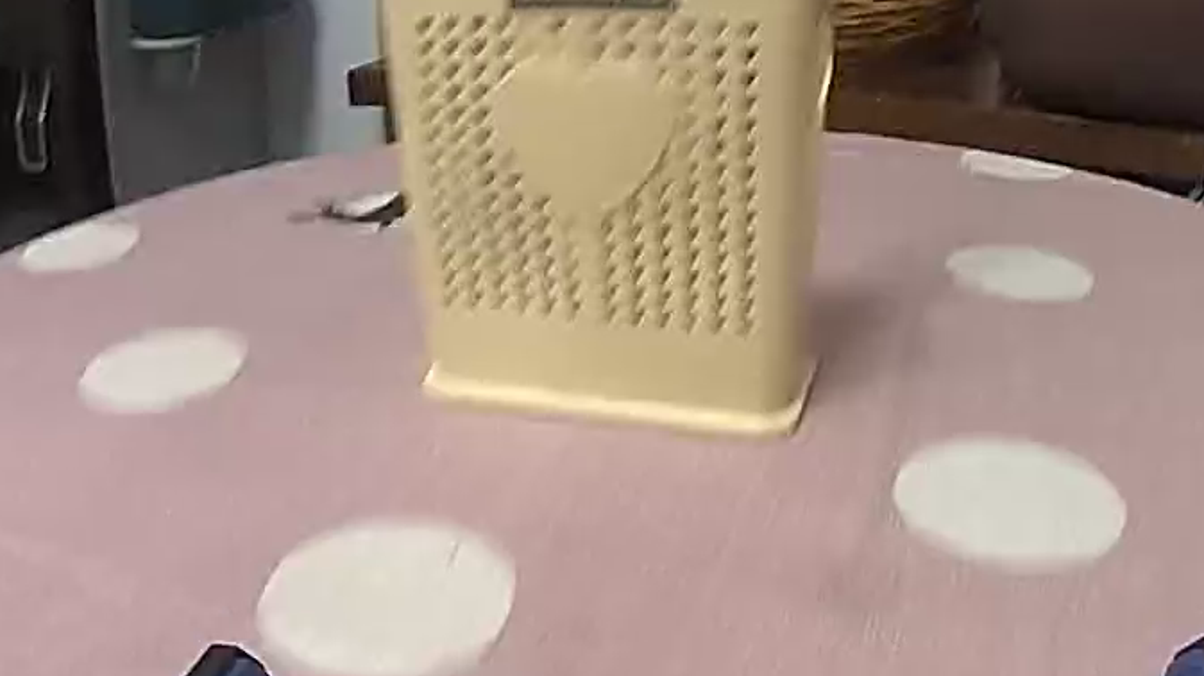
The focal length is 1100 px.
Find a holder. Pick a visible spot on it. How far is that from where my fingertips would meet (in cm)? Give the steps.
Where the fingertips would meet: at (726, 640), depth ≈ 12.9 cm
Holder: at (609, 192), depth ≈ 33.4 cm
Forward = object depth − fingertip depth = 33.4 − 12.9 = 20.5 cm
Right of the fingertips ≈ -3.4 cm
Down from the fingertips ≈ -8.1 cm
Distance = √(forward² + right² + down²) = √(20.5² + (-3.4)² + (-8.1)²) = 22.3 cm
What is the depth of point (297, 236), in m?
0.543
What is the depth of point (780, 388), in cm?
35.8
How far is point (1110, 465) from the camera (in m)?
0.342
